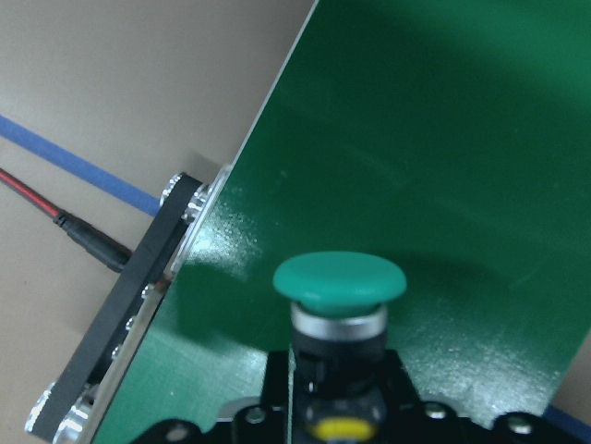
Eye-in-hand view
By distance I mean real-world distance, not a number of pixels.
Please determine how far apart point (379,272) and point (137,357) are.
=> 4.0 inches
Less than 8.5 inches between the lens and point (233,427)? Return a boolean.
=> true
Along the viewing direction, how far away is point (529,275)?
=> 6.4 inches
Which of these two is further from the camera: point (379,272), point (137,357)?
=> point (137,357)
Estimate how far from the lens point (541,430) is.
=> 4.0 inches
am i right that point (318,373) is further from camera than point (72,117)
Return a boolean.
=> false
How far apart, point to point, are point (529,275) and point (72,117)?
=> 9.3 inches
